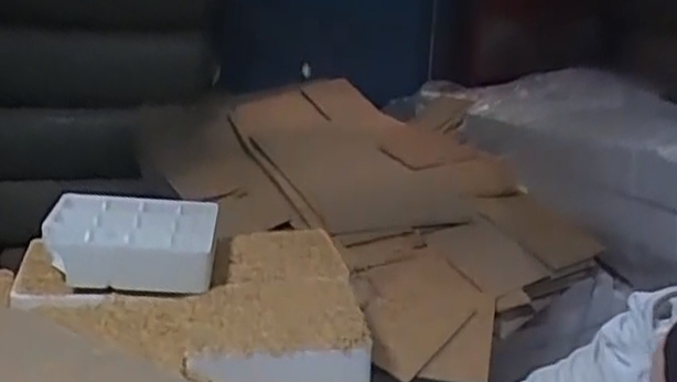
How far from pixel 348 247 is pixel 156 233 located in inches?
24.07

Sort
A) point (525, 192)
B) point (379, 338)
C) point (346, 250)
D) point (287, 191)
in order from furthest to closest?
point (287, 191), point (525, 192), point (346, 250), point (379, 338)

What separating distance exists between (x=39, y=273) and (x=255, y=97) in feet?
4.434

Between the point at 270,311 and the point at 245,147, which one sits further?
the point at 245,147

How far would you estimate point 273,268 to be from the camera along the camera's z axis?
1.165 meters

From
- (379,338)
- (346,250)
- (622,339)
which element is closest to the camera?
(622,339)

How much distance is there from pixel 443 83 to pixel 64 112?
4.014ft

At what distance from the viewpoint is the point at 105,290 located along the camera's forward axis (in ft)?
3.525

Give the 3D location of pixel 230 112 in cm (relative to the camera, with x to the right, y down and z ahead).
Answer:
(-35.1, -25.7, 246.5)

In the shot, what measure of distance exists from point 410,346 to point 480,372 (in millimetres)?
140

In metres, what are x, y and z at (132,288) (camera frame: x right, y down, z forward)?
(-0.295, 0.140, 1.081)

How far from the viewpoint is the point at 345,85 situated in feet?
7.839

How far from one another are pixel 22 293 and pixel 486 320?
0.883m

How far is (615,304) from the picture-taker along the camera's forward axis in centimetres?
183.4

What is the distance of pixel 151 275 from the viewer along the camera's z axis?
107.4 centimetres

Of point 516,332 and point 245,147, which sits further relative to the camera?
point 245,147

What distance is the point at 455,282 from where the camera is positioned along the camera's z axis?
1.582 meters

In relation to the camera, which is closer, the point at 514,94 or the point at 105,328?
the point at 105,328

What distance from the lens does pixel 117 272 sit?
1.062m

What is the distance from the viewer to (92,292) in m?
1.074

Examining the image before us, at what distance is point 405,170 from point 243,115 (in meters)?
0.596

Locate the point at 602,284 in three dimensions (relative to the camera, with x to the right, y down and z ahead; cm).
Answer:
(61.8, 21.8, 175.8)

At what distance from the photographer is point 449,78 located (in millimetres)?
2291
